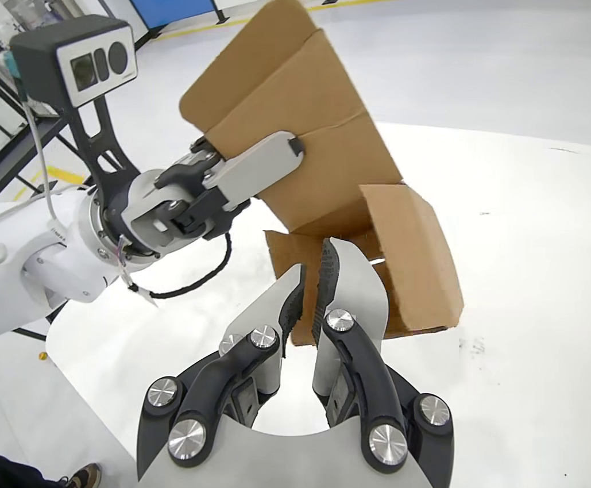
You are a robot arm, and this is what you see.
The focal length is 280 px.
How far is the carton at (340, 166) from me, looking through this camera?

14.8 cm.

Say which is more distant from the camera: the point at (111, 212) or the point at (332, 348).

The point at (111, 212).

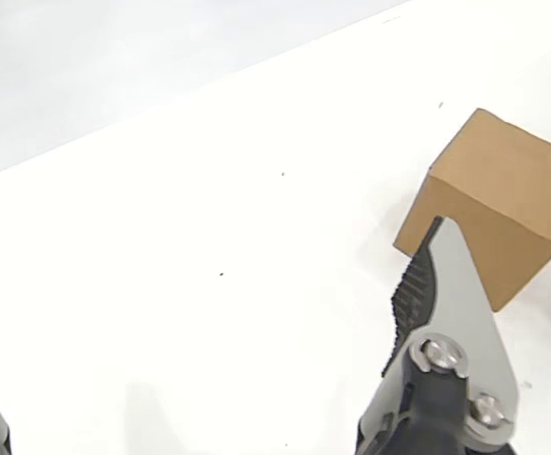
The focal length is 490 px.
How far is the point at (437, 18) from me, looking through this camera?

57.8 cm.

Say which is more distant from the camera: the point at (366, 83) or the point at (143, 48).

The point at (143, 48).

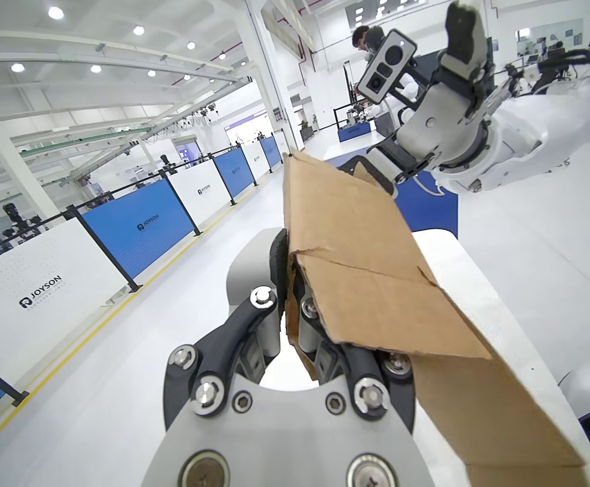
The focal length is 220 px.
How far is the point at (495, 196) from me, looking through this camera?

176.8 cm.

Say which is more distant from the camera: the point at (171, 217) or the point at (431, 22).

The point at (431, 22).

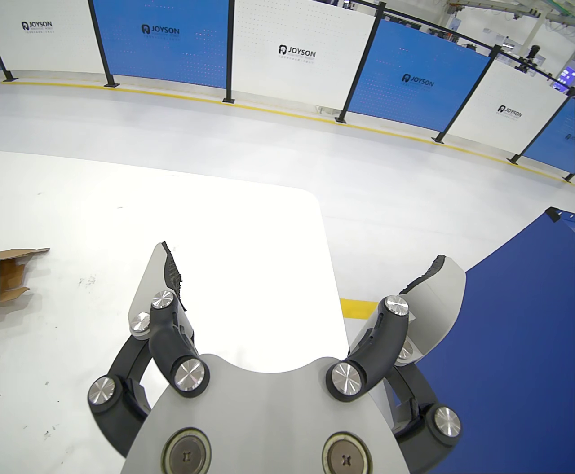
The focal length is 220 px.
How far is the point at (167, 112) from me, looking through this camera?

212.3 cm.

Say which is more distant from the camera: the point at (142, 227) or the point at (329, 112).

The point at (329, 112).

